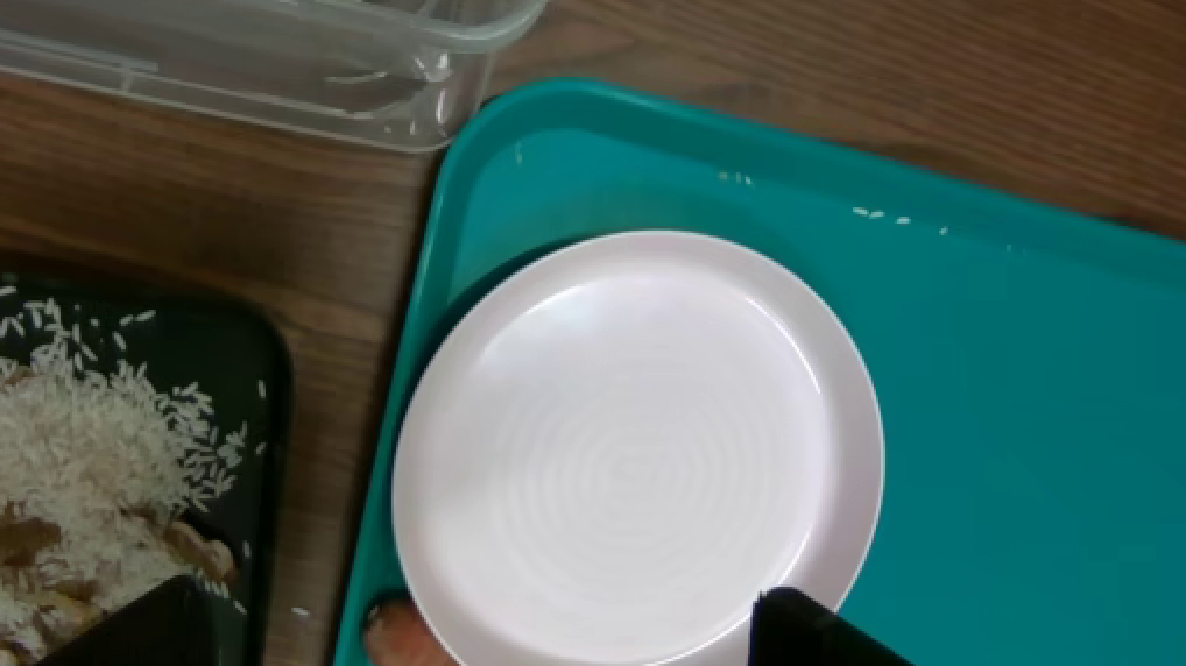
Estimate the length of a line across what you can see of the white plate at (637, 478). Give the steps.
Real size ≈ 18.7 cm
Edge pixels: (449, 652), (819, 300)
Apparent size = √((819 - 449)² + (652 - 300)²) = 511 px
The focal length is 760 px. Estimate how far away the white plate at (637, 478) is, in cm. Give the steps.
Distance = focal length × real size / apparent size = 760 × 18.7 / 511 = 27.8 cm
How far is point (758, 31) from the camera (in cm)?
28.6
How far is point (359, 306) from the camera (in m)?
0.274
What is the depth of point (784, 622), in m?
0.090
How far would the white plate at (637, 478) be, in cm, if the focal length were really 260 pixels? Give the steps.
Distance = focal length × real size / apparent size = 260 × 18.7 / 511 = 9.5 cm
